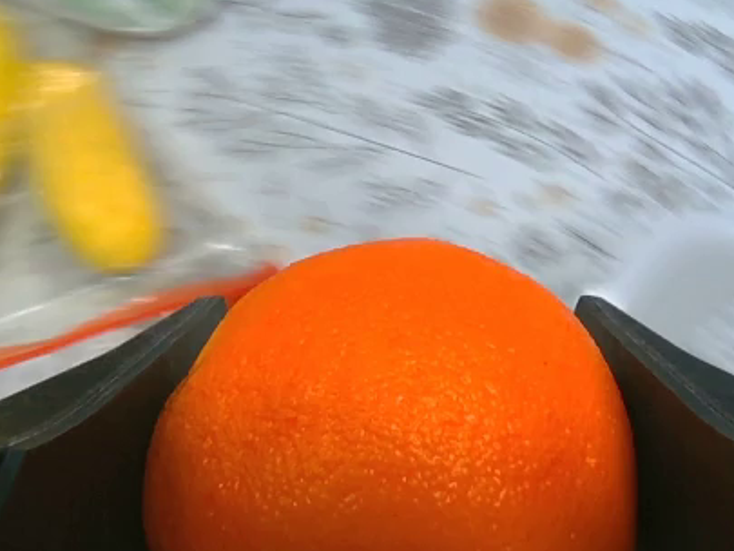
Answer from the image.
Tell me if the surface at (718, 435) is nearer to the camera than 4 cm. Nope.
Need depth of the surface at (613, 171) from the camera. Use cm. 38.2 cm.
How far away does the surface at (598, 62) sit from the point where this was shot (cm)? 40.6 cm.
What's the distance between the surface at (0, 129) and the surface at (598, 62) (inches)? 13.0 in.
